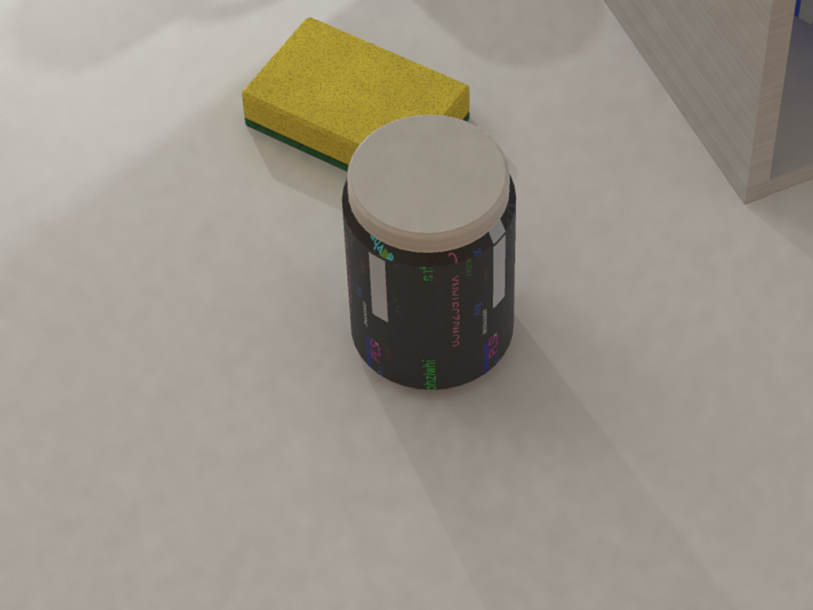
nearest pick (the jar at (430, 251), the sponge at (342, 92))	the jar
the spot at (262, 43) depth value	1.4 m
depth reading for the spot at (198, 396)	1.3 m
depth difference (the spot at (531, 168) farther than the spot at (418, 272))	0.2 m
